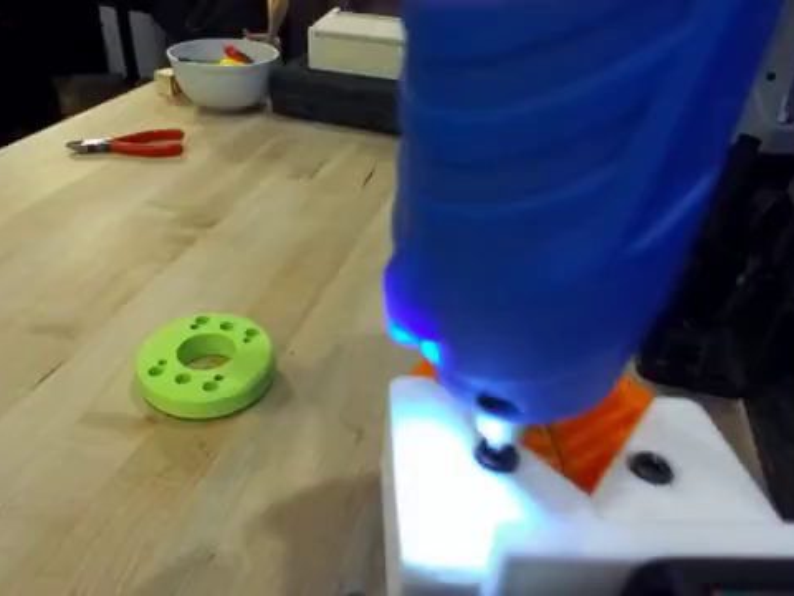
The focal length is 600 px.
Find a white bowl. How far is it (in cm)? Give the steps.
Location: (222, 70)
Opposite edges: (174, 74), (270, 74)
Size in pixels = 270 − 174 = 96 px
Physical size ≈ 12.6 cm
Depth = focal length × physical size ÷ size in pixels = 600 × 12.6 ÷ 96 = 78.8 cm
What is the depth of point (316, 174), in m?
0.687
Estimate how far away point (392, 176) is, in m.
0.700
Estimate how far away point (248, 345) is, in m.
0.403
